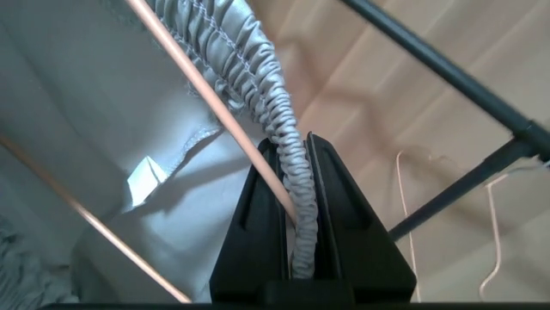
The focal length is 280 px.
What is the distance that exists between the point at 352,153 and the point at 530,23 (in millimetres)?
372

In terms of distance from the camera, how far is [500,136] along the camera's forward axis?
1.585 feet

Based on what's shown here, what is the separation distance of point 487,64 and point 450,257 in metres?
0.411

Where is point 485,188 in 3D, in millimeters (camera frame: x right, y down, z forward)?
(411, 59, 530)

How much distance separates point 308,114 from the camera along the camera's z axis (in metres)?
0.677

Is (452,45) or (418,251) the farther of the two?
(418,251)

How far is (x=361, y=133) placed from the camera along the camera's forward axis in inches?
24.63

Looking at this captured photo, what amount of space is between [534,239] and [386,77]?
418 mm

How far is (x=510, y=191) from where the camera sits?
0.510 meters

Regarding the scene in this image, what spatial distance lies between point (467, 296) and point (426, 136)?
1.316 ft

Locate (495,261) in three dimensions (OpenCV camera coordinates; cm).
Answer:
(46.5, 21.7, 57.3)

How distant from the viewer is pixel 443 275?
0.639m

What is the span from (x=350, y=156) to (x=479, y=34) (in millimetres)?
333

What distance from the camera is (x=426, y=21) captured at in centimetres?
47.8

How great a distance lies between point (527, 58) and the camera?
1.406 feet

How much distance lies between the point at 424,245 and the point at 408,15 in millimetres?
491

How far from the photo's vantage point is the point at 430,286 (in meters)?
0.668

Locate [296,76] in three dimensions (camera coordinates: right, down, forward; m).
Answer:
(0.055, -0.190, 0.650)

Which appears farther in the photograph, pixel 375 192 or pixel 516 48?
pixel 375 192

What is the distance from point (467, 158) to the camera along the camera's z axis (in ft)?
1.695

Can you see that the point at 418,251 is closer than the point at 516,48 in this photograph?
No
